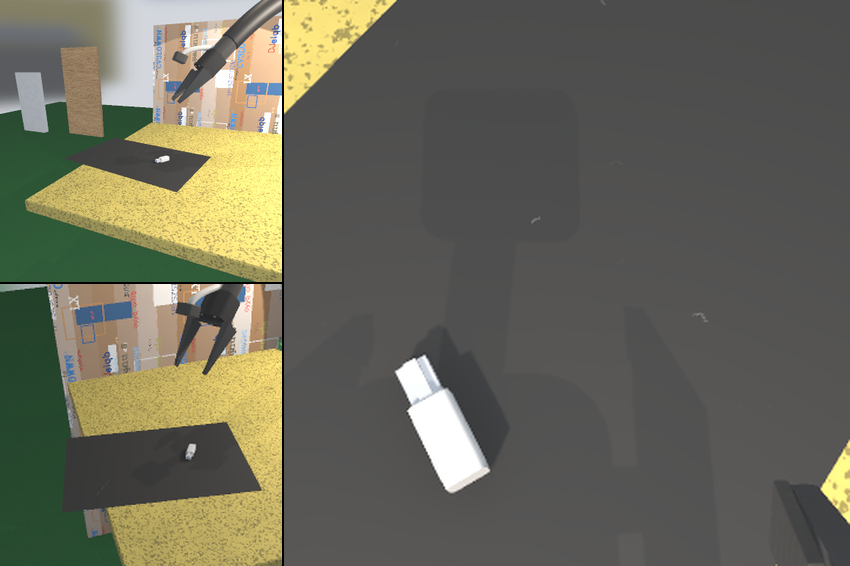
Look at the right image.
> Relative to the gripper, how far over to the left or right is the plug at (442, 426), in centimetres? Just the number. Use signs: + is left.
2.9
